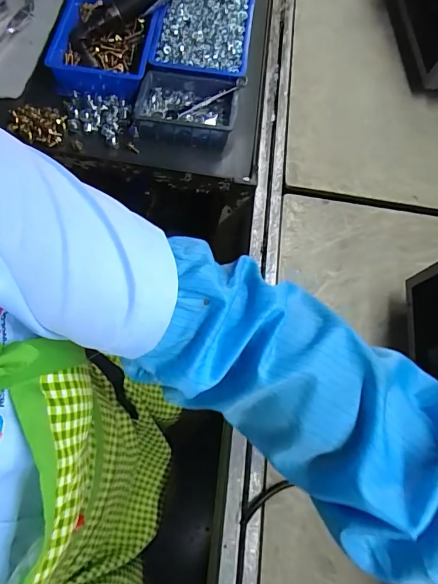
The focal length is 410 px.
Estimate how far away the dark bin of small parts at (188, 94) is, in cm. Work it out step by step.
Edge pixels: (137, 97), (236, 108)
Actual size ~ 15.1 cm
Apparent size = sqrt((236 - 137)**2 + (108 - 97)**2) = 100 px
Distance = focal length * actual size / apparent size = 410 * 15.1 / 100 = 61.9 cm
